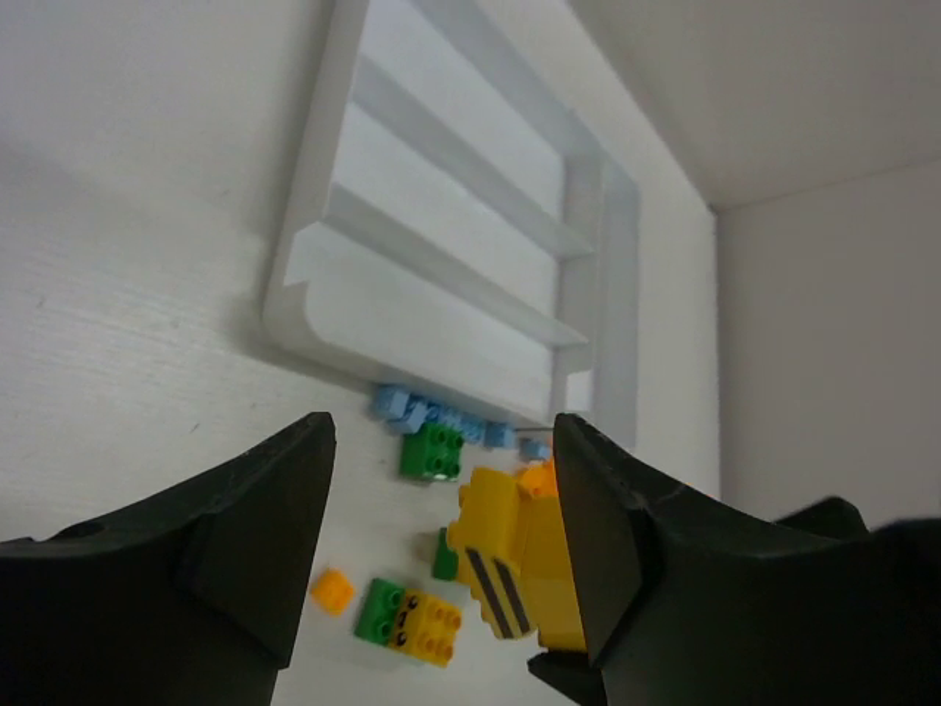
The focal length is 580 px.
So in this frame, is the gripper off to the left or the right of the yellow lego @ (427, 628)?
Right.
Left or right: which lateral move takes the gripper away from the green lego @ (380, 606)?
Right.
